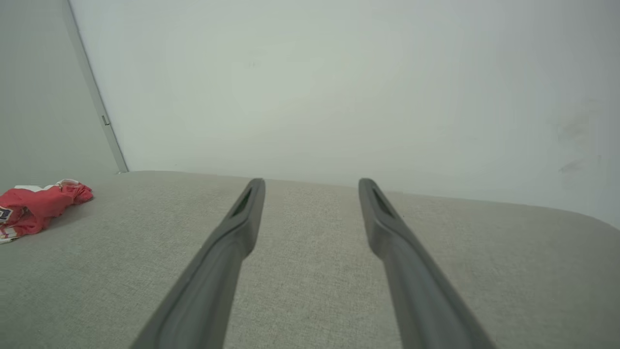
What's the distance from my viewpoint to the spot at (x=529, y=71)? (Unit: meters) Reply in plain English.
The spot at (x=529, y=71) has a depth from the camera of 0.467 m.
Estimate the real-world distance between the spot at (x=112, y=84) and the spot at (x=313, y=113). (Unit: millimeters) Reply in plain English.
The actual distance between the spot at (x=112, y=84) and the spot at (x=313, y=113) is close to 736 mm.
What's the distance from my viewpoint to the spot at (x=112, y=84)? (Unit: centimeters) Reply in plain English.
The spot at (x=112, y=84) has a depth from the camera of 79.9 cm.
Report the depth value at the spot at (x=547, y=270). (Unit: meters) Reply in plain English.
The spot at (x=547, y=270) sits 0.266 m from the camera.
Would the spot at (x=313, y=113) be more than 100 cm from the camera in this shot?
no
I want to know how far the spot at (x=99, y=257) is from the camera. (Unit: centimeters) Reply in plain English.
The estimated depth of the spot at (x=99, y=257) from the camera is 31.1 cm.
